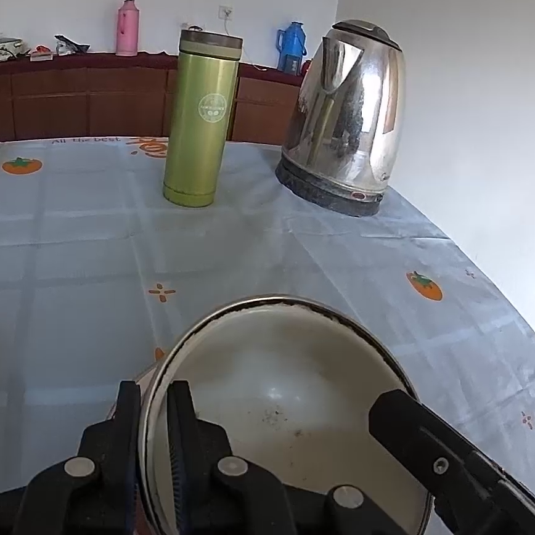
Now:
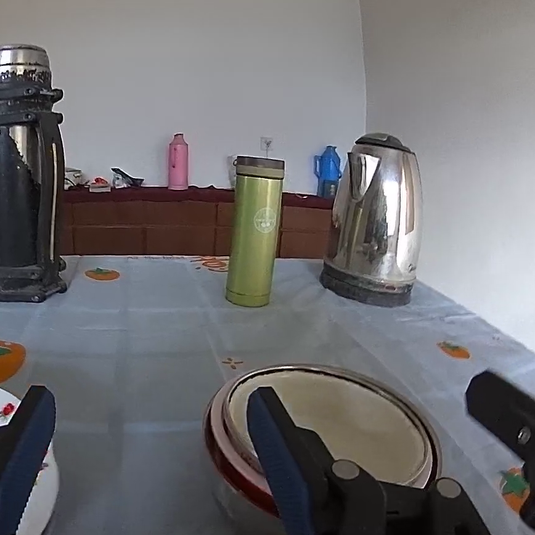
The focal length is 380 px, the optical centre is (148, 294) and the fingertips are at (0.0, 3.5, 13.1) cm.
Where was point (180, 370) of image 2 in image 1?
[97, 303]
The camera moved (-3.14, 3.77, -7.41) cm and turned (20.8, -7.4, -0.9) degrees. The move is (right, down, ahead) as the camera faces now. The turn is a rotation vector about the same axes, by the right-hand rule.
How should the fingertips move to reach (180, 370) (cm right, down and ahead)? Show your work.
Match in image 1: (97, 303)
Lens distortion: small
Corrected for the turn = (97, 303) rotated by (-20.8, 7.4, 0.9) degrees = (144, 448)
Shift in y = 448 − 370 = 78 px
Pixels from centre = 448 − 294 = 154 px
Depth = (focal length × move down − pixels from centre × move ahead) / shift = (380 × 3.77 − 154 × (-7.41)) / 78 = (1432.6 − (-1141.14)) / 78 = 2573.74 / 78 = 33.0 cm
Right of the camera = (x − centre x) × depth / focal length = (180 − 148) × 33.0 / 380 = 2.8 cm
Down from the camera = (y − centre y) × depth / focal length = (370 − 294) × 33.0 / 380 = 6.6 cm
Offset = (right, down, depth) − fingertips = (2.8, 6.6, 33.0) − (0.0, 3.5, 13.1) = (2.8, 3.1, 19.9) cm
Between the fingers? no
